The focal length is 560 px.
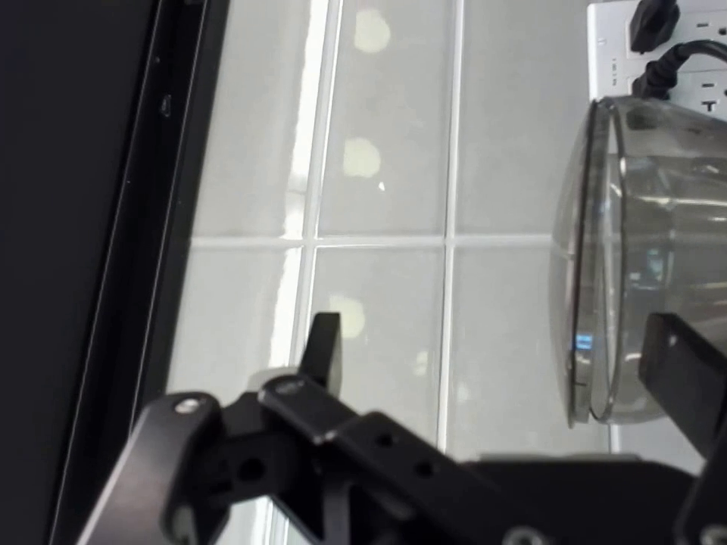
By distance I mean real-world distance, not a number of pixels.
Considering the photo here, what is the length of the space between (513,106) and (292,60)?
0.607 ft

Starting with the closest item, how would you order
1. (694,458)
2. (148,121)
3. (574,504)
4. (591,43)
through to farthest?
(574,504)
(694,458)
(591,43)
(148,121)

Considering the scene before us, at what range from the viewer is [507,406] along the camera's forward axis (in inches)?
13.77

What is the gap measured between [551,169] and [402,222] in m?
0.110

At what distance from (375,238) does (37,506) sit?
10.64 inches

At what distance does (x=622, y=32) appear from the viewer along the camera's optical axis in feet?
1.269

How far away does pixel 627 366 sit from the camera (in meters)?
0.177

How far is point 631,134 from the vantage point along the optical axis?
0.628ft

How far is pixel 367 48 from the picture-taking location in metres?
0.448

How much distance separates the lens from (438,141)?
1.350 ft

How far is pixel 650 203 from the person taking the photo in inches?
6.96

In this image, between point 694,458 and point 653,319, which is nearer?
point 653,319

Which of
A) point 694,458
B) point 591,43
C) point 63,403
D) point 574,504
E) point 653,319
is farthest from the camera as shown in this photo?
point 591,43

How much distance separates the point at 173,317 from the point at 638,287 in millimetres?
333

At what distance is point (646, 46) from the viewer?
37.3cm

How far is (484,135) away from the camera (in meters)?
0.404

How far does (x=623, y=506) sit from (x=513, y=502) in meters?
0.022

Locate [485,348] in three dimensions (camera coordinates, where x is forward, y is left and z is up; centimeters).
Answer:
(36.4, -8.0, -5.0)

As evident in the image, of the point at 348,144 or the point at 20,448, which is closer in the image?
the point at 20,448

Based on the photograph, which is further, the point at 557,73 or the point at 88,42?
the point at 557,73

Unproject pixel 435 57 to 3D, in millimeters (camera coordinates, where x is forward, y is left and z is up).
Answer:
(432, -56, 168)

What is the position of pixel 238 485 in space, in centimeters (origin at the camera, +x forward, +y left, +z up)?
(11.5, 2.6, -4.4)

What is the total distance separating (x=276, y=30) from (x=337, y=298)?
9.46 inches
